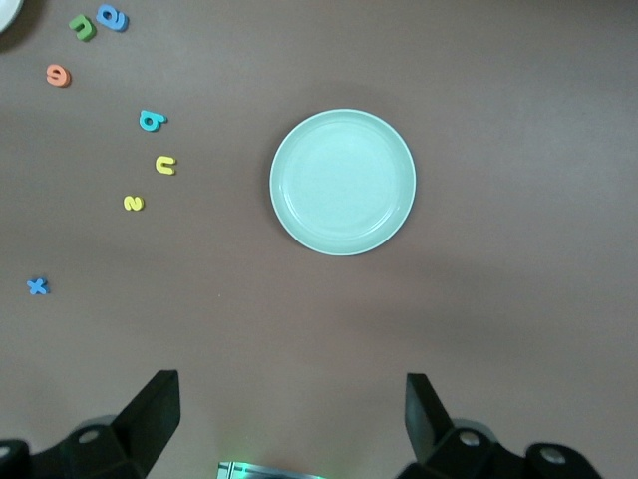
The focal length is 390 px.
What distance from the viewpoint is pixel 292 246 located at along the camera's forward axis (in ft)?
1.874

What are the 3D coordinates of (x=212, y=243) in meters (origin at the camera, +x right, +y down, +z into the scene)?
(-0.160, 0.004, 0.569)

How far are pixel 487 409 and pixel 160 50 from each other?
28.99 inches

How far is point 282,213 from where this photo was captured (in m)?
0.541

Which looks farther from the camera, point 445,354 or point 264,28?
point 445,354

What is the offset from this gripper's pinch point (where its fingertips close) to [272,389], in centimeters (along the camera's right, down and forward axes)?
(-6.9, 18.3, 46.6)

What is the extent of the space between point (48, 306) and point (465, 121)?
67.8cm

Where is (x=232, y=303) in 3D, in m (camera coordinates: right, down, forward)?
(-0.136, 0.096, 0.592)

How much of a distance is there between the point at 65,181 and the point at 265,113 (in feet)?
0.993

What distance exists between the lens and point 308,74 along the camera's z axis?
51.3cm

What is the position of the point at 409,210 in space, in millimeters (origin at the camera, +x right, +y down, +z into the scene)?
(121, -43, 535)

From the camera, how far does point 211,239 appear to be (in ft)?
1.861

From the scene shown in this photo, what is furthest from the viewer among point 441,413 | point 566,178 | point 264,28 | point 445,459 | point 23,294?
point 23,294

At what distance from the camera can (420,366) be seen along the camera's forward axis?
24.38 inches

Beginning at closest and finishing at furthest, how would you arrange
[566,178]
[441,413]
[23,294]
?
1. [441,413]
2. [566,178]
3. [23,294]

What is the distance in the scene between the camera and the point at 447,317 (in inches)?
23.59

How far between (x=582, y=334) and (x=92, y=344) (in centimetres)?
78.0

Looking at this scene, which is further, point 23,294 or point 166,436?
point 23,294

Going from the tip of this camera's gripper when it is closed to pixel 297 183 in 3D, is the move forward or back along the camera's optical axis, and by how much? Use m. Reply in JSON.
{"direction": "forward", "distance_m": 0.380}

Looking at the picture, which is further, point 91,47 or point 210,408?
point 210,408

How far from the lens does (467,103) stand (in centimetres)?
52.3

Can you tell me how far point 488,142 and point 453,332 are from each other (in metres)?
0.292

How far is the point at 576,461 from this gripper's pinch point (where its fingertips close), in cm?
10.2

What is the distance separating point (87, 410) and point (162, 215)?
367mm

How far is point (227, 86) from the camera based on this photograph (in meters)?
0.515

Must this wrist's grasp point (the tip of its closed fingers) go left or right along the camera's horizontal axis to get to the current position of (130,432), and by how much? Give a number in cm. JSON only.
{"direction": "left", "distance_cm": 4.6}

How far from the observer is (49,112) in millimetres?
521
